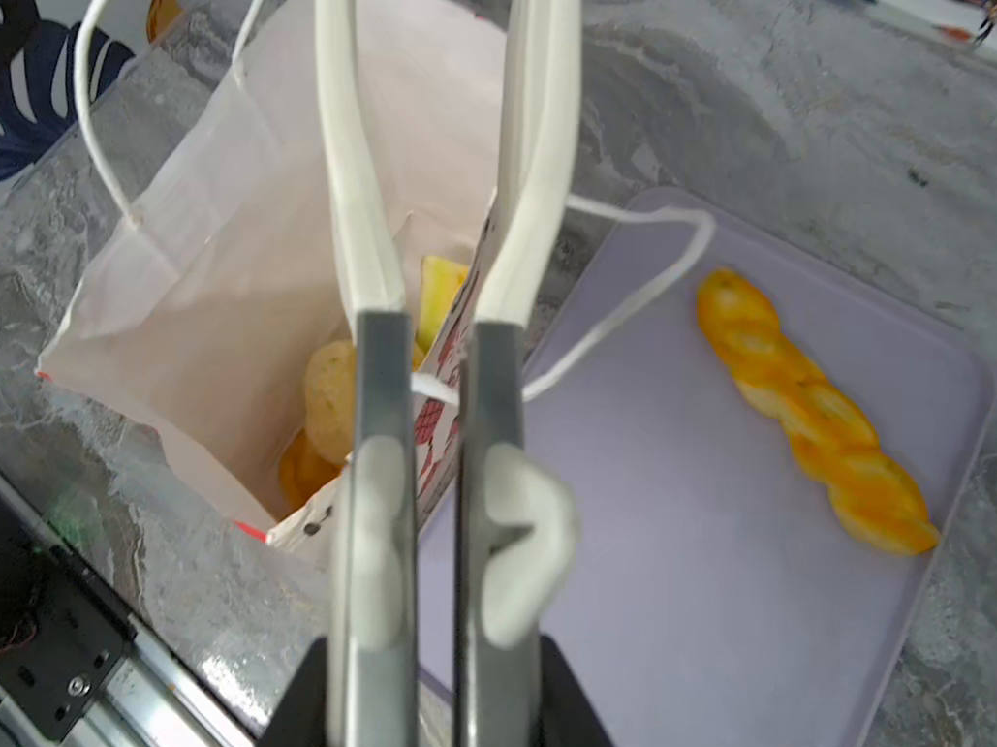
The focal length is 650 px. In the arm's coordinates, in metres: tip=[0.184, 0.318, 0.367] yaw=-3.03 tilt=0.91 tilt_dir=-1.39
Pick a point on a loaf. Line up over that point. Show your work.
Loaf: pixel (811, 411)
Going straight down, the gripper lands at: (474, 682)
Gap right in the image ~ 0.206 m
Gap up in the image ~ 0.133 m
Image right, in the arm's axes = (cos(yaw), sin(yaw)) = (cos(-3.03), sin(-3.03)) = (-0.994, -0.111)
Image up, in the arm's axes = (-sin(yaw), cos(yaw)) = (0.111, -0.994)
Move = gap right * image right + gap up * image up = 0.206 * (-0.994, -0.111) + 0.133 * (0.111, -0.994) = (-0.190, -0.155) m
Goal = tip + move = (0.184, 0.318) + (-0.190, -0.155) = (-0.006, 0.163) m
Length of the move = sqrt((-0.190)**2 + (-0.155)**2) = 0.245 m
Lined up before the move (within 0.02 m)? 0.245 >= 0.02, so no
